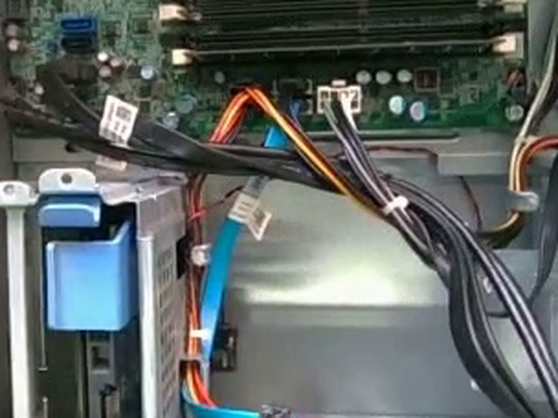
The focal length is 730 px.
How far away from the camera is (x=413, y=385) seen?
14.66 inches

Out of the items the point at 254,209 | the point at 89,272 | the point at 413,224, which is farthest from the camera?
the point at 254,209

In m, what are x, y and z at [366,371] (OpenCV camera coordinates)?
(0.042, 0.080, 0.373)

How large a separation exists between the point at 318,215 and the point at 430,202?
0.082m

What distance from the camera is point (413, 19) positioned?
33.4 centimetres

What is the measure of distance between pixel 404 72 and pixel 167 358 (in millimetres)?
167

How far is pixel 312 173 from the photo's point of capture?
295mm

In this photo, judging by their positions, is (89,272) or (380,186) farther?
(380,186)

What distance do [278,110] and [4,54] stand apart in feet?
0.482

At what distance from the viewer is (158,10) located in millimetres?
340

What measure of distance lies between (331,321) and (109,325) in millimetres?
177

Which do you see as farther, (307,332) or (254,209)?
(307,332)

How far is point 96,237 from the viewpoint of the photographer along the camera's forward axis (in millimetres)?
217

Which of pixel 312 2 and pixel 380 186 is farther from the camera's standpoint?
pixel 312 2

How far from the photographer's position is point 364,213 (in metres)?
0.365

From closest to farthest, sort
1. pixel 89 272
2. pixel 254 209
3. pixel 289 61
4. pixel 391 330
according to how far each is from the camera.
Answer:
pixel 89 272 → pixel 254 209 → pixel 289 61 → pixel 391 330

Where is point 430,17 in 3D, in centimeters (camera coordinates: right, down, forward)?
(6.8, -8.7, 33.3)

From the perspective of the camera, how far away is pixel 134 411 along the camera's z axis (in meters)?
0.227

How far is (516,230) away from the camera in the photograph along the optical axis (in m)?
0.318

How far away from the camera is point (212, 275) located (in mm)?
309

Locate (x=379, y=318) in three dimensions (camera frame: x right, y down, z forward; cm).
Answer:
(4.8, 5.3, 37.0)

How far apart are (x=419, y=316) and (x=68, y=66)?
20.7cm

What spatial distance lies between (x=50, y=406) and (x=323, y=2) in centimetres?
21.2
